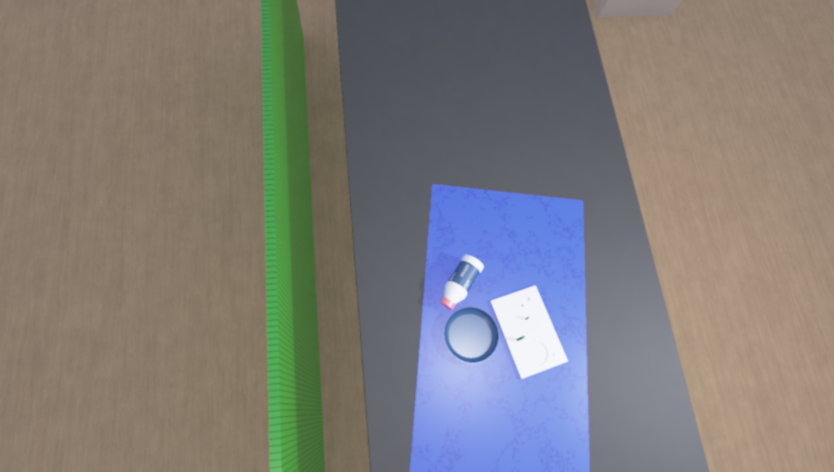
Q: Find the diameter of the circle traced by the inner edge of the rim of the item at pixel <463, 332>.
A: 11.6 cm
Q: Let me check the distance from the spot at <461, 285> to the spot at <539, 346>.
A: 21.4 cm
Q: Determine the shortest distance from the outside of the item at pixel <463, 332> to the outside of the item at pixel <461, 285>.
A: 0.7 cm
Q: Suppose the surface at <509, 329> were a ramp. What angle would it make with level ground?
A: 1 degree
